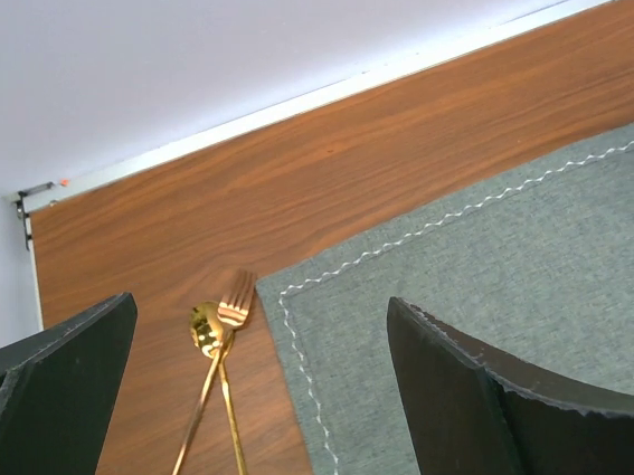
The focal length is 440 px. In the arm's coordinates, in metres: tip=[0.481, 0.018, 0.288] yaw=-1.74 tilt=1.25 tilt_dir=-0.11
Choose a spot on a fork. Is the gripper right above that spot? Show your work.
Fork: pixel (235, 304)
Going straight down, the gripper lands at: (316, 379)
Gap right in the image ≈ -0.073 m
Gap up in the image ≈ 0.067 m
Image right, in the arm's axes = (cos(yaw), sin(yaw)) = (cos(-1.74), sin(-1.74)) = (-0.168, -0.986)
Image up, in the arm's axes = (-sin(yaw), cos(yaw)) = (0.986, -0.168)
Move = gap right × image right + gap up × image up = -0.073 × (-0.168, -0.986) + 0.067 × (0.986, -0.168) = (0.078, 0.061) m
Target = tip + move = (0.481, 0.018) + (0.078, 0.061) = (0.559, 0.079) m
Length of the move = √(0.078² + 0.061²) = 0.099 m
Lined up (within 0.02 m)? 0.099 ≥ 0.02, so no
